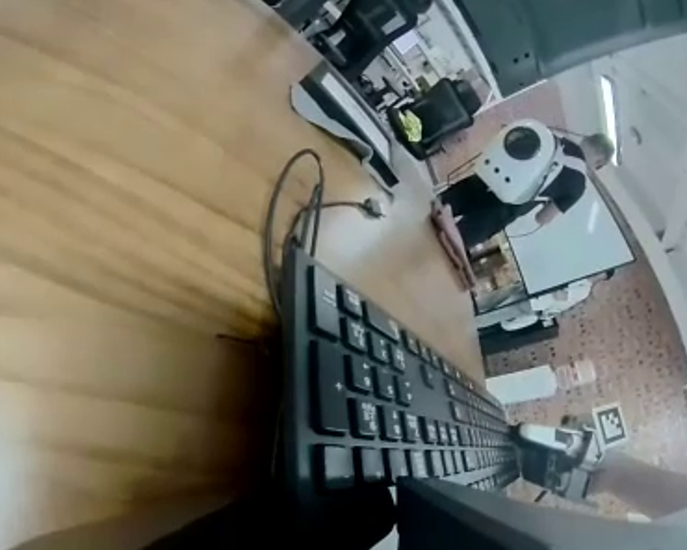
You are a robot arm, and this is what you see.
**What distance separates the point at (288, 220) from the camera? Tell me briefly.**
The camera sees the point at (288, 220) at a depth of 6.9 in.

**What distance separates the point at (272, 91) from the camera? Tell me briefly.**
The camera sees the point at (272, 91) at a depth of 9.1 in.

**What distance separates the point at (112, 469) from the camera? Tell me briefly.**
The camera sees the point at (112, 469) at a depth of 2.2 in.

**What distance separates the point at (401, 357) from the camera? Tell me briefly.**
The camera sees the point at (401, 357) at a depth of 5.3 in.

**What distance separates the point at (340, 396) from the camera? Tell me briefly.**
The camera sees the point at (340, 396) at a depth of 3.8 in.

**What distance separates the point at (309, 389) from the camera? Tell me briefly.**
The camera sees the point at (309, 389) at a depth of 3.6 in.

